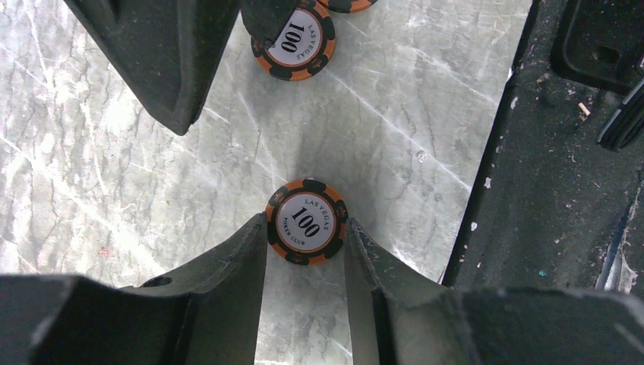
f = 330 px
pixel column 44, row 284 distance to camera (mm): 34
Euclidean pixel column 250, row 196–pixel column 473, row 199 (mm): 104
pixel column 117, row 45 to pixel column 85, row 325 straight line (mm): 71
pixel column 250, row 196 camera distance (mm): 157
